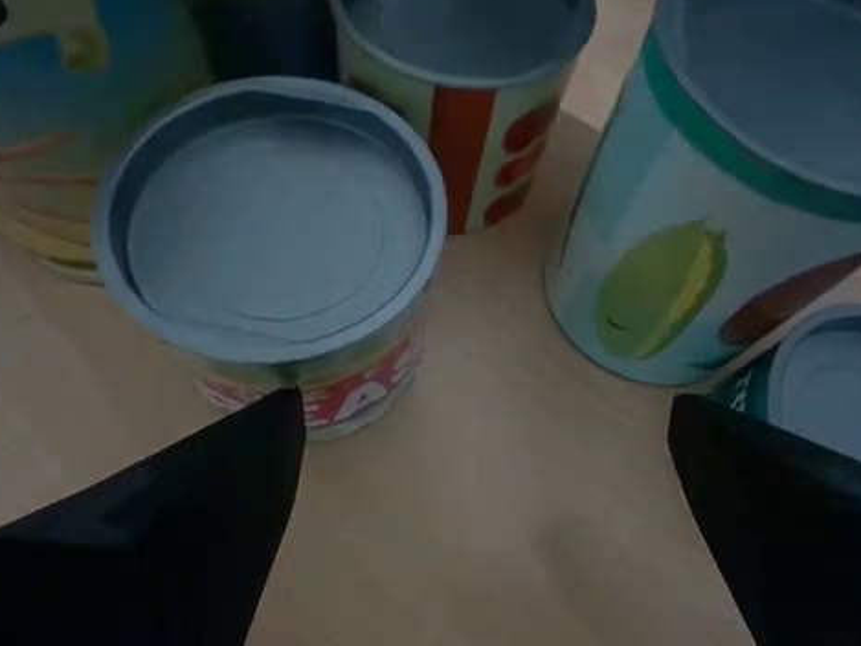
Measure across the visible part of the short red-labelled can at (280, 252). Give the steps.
Actual size ≈ 6.0 cm
Edge pixels: (98, 214), (429, 283)
Apparent size = sqrt((429 - 98)^2 + (283 - 214)^2) = 338 px
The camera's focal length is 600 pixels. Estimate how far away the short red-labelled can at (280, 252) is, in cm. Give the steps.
Depth = focal length * actual size / apparent size = 600 * 6.0 / 338 = 10.7 cm
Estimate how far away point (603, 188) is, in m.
0.127
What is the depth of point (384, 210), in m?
0.113
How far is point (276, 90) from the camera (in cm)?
11.7
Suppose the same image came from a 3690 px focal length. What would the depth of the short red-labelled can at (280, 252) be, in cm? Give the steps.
Depth = focal length * actual size / apparent size = 3690 * 6.0 / 338 = 65.5 cm
